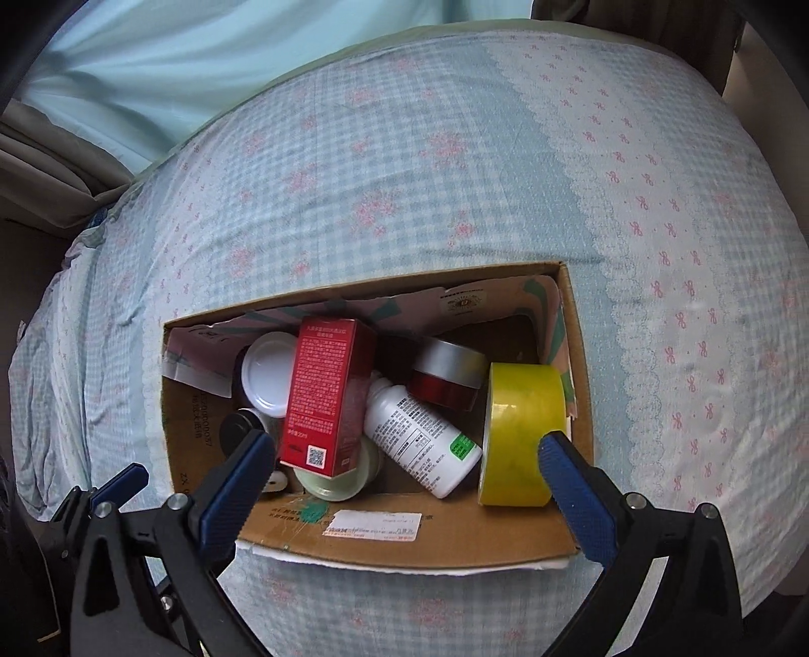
**What is the distance between the cardboard box near (335, 349) and the white bottle near (434, 453), measured point to point?**
Approx. 3.7 inches.

**need width of the cardboard box near (335, 349)**
Approx. 2.0 inches.

**How far away from the viewer does the white bottle near (434, 453) sit?**
Approx. 7.7 inches.

**The white bottle near (434, 453) — how wide is it in reality?**
Approx. 1.7 inches.

**In terms of distance to the camera, which is greater: the yellow tape roll near (526, 395) or the cardboard box near (335, 349)?**
The cardboard box.

